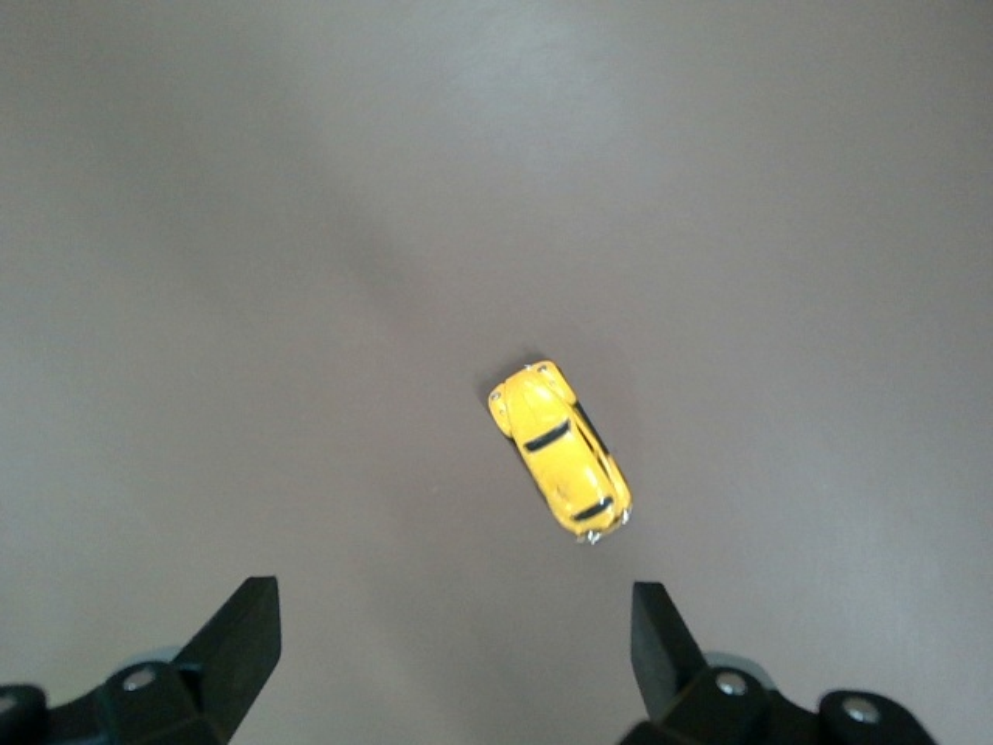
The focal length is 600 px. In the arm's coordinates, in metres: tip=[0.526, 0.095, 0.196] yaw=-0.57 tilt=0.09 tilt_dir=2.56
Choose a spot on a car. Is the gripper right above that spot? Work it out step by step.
Car: at (562, 449)
Going straight down, the gripper lands at: (509, 433)
Offset right in the picture ≈ 0.031 m
Offset up in the picture ≈ 0.000 m
Picture right, in the arm's axes = (cos(yaw), sin(yaw)) = (cos(-0.57), sin(-0.57)) = (0.842, -0.540)
Picture up, in the arm's axes = (-sin(yaw), cos(yaw)) = (0.540, 0.842)
Move = offset right × picture right + offset up × picture up = 0.031 × (0.842, -0.540) + 0.000 × (0.540, 0.842) = (0.026, -0.017) m
New position = tip + move = (0.526, 0.095) + (0.026, -0.017) = (0.552, 0.078) m
Length of the move = √(0.026² + (-0.017)²) = 0.031 m
Lined up (within 0.02 m)? 0.031 ≥ 0.02, so no
